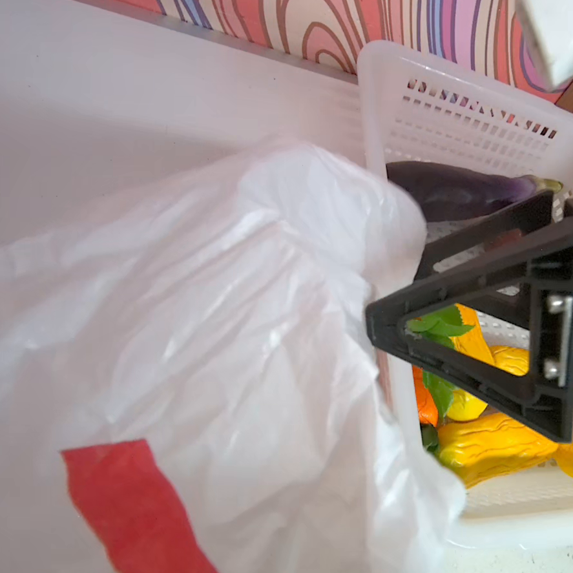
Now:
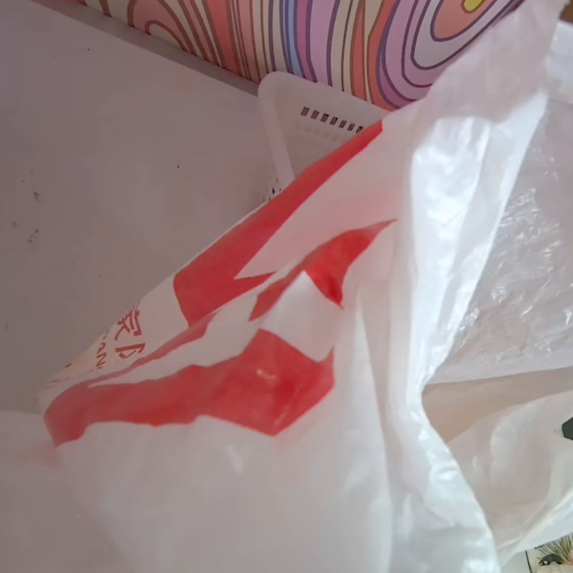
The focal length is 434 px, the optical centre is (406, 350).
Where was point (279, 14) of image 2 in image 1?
[426, 17]
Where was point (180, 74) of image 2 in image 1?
[342, 89]
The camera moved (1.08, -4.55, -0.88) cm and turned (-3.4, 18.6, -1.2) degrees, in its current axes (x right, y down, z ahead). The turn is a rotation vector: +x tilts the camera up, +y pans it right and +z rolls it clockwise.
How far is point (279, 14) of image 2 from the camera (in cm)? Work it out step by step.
Same point in image 1: (426, 17)
Lens distortion: small, but non-square pixels can throw off triangulation
Estimated depth ≈ 44.1 cm
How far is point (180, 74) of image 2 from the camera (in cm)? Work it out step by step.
Same point in image 1: (342, 89)
Lens distortion: small, but non-square pixels can throw off triangulation
Estimated depth ≈ 41.1 cm
